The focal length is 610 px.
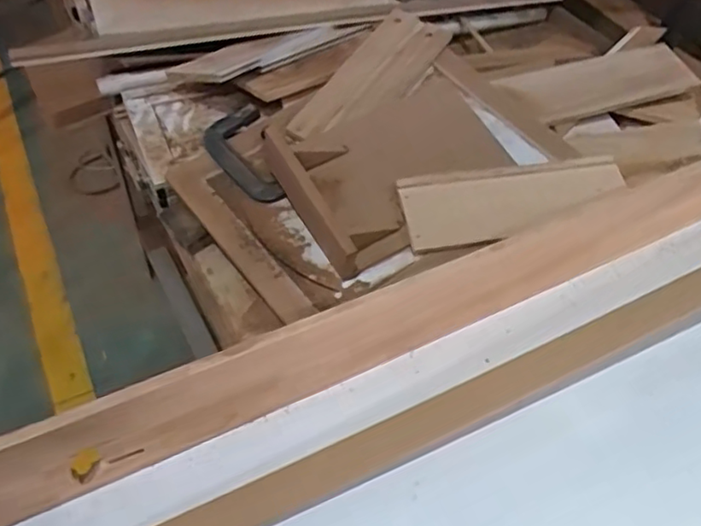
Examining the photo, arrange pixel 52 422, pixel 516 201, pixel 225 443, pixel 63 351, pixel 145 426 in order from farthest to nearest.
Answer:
pixel 63 351
pixel 516 201
pixel 225 443
pixel 145 426
pixel 52 422

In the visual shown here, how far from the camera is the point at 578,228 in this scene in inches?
31.55

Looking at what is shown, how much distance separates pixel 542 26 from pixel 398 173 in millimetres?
900

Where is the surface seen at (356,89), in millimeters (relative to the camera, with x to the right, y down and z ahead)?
(10, -301, 1079)

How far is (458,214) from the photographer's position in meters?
0.885

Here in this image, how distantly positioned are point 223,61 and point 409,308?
81.7 cm

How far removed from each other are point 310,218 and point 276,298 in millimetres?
150

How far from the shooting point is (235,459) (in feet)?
2.310

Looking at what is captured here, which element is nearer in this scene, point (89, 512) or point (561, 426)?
point (89, 512)

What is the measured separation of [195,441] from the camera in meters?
0.691

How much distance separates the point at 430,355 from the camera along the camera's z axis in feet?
2.617

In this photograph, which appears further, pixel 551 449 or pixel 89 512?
pixel 551 449

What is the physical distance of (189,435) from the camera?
2.225 ft

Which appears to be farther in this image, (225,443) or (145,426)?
(225,443)

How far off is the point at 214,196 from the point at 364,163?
23.6 cm

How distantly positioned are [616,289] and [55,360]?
1778mm

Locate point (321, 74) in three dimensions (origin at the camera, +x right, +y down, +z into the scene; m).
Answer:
(-0.053, -0.341, 1.126)

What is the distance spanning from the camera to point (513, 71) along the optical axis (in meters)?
1.181

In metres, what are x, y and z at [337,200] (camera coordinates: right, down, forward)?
(-0.020, -0.095, 0.939)

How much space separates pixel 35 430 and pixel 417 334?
447 mm

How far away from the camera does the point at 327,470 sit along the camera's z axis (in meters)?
0.652

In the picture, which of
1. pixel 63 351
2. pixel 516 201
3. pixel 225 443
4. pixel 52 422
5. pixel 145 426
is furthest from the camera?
pixel 63 351

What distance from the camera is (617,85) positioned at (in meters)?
1.109
